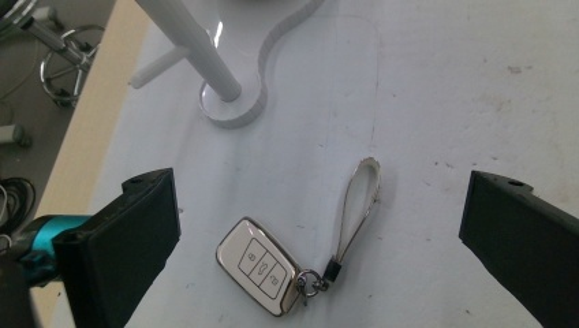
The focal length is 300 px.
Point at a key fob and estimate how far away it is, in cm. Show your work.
Pixel: (254, 258)
Opposite edges: (229, 234), (295, 300)
Size in the image = √((295 − 229)² + (300 − 234)²) = 93 px
True size ≈ 6.4 cm
Depth = focal length × true size ÷ size in the image = 300 × 6.4 ÷ 93 = 20.6 cm
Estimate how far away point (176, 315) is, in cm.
22.0
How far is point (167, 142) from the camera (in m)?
0.27
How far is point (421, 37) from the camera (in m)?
0.25
